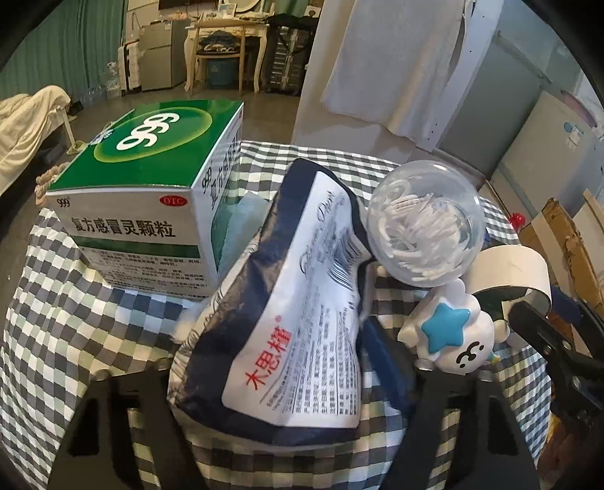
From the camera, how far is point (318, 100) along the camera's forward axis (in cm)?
83.8

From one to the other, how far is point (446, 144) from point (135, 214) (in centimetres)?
140.1

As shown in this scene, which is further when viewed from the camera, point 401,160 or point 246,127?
point 246,127

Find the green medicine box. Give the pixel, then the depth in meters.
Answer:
(150, 189), 0.061 meters

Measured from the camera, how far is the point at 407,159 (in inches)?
40.96

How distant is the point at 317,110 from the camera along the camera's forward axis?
2.885 ft

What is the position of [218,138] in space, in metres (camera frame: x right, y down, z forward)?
(-0.029, -0.047, 0.079)

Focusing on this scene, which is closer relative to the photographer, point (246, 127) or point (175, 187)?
point (175, 187)

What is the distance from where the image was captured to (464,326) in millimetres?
89

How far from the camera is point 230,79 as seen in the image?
1.706 m

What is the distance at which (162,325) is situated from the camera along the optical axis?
0.113 metres

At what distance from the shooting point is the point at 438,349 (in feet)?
0.311

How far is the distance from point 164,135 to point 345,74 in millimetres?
946

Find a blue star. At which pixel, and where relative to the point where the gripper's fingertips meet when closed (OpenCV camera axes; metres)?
(453, 332), offset (0.079, 0.001, -0.040)

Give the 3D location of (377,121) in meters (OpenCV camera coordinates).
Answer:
(0.382, -0.621, 0.872)

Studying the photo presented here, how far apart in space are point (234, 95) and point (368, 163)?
197.3 centimetres

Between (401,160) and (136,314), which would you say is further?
(401,160)

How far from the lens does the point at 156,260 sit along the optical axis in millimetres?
91
